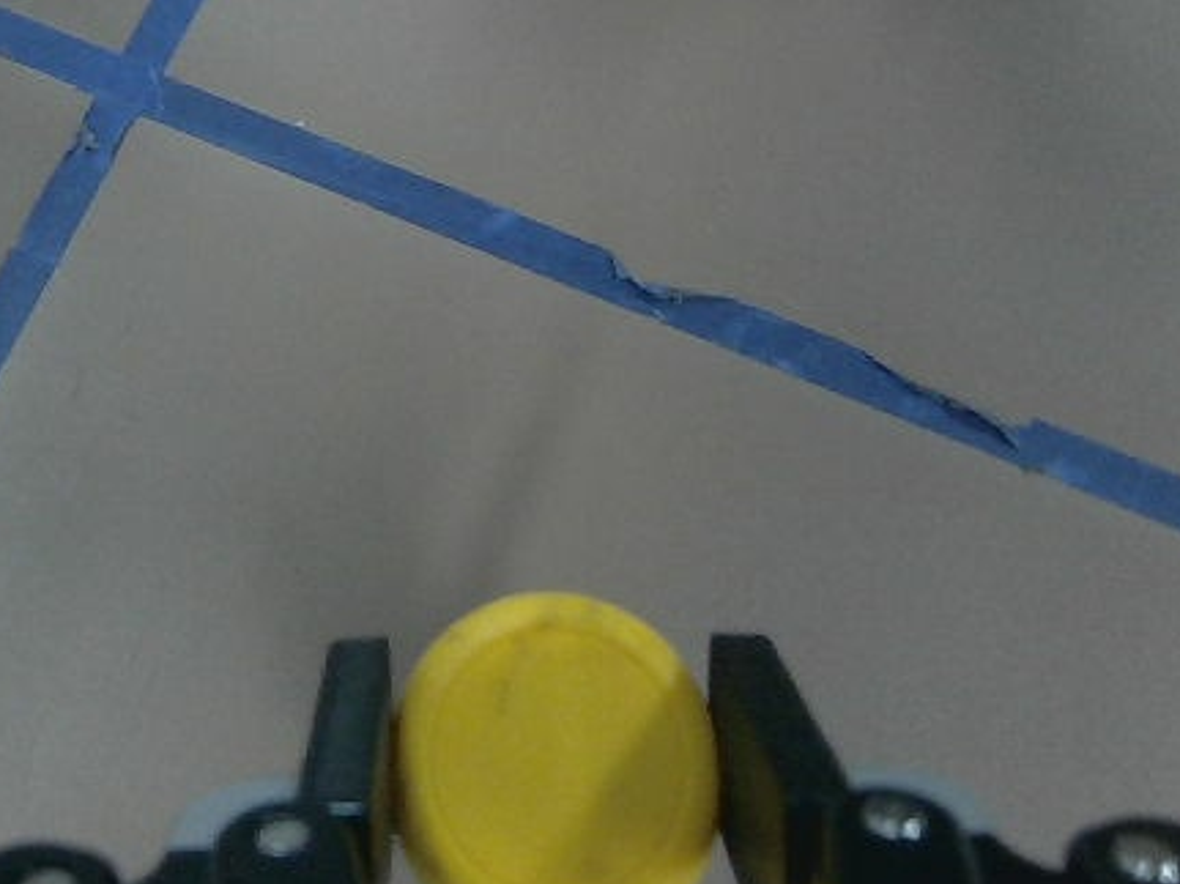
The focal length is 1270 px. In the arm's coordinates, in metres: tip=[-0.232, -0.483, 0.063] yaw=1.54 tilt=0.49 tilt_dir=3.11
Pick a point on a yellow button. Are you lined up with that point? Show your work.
Yellow button: pixel (554, 726)
Where the gripper would land: (548, 718)
Offset right in the image ≈ 0.000 m
Offset up in the image ≈ -0.001 m
Image right, in the arm's axes = (cos(yaw), sin(yaw)) = (cos(1.54), sin(1.54)) = (0.031, 1.000)
Image up, in the arm's axes = (-sin(yaw), cos(yaw)) = (-1.000, 0.031)
Move = offset right × image right + offset up × image up = 0.000 × (0.031, 1.000) + (-0.001) × (-1.000, 0.031) = (0.001, 0.000) m
New position = tip + move = (-0.232, -0.483) + (0.001, 0.000) = (-0.231, -0.483) m
Distance to move = √(0.001² + 0.000²) = 0.001 m
Lined up (within 0.02 m)? 0.001 < 0.02, so yes
